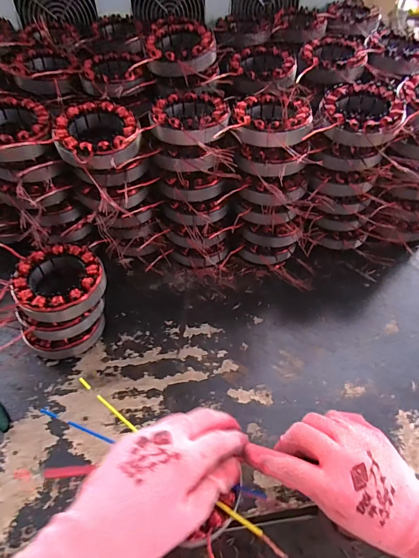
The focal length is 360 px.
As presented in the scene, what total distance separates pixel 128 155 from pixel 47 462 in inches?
12.19

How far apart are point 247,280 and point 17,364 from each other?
0.954 ft

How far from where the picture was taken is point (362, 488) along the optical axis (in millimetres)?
254

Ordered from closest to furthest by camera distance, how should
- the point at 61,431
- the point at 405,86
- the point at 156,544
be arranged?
the point at 156,544 → the point at 61,431 → the point at 405,86

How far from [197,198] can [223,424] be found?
0.833ft

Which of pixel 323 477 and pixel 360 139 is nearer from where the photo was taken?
pixel 323 477

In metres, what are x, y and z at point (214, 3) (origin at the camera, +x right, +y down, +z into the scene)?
(0.008, -0.445, 0.584)

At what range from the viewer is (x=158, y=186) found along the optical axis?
434 millimetres

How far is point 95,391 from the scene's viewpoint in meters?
0.38

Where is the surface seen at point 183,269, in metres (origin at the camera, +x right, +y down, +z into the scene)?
(-0.035, -0.013, 0.496)

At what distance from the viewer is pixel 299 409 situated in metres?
0.38

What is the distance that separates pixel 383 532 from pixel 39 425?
1.016 feet

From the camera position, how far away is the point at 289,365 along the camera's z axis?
40.7 centimetres

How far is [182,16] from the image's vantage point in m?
0.57

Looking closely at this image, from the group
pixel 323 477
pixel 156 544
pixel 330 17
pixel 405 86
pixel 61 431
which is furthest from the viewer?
pixel 330 17

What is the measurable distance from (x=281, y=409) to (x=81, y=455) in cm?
20.1

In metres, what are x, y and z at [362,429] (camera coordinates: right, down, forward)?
(0.121, 0.119, 0.287)

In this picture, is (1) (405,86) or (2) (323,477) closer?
(2) (323,477)

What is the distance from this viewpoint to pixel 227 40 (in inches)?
21.51

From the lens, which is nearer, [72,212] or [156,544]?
[156,544]

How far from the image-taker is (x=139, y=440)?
0.26 m

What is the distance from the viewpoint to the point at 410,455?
1.130 feet

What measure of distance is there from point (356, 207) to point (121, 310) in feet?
1.05
